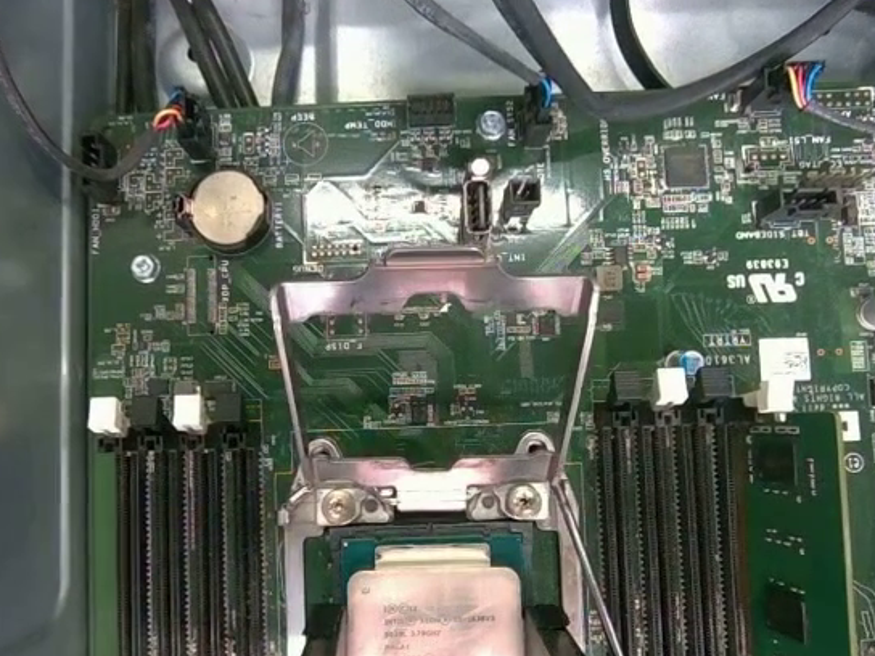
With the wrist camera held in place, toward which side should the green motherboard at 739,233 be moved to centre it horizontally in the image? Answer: Left
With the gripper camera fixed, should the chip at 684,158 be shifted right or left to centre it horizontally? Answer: Left
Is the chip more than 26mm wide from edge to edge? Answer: No
